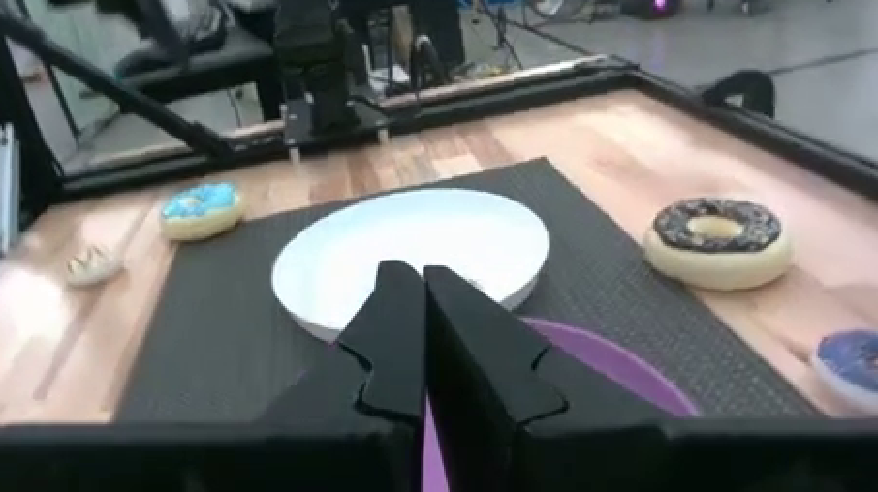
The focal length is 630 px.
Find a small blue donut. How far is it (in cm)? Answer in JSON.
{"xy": [206, 198], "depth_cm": 60.4}
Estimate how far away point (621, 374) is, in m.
0.305
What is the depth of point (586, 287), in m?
0.408
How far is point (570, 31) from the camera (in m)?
4.020
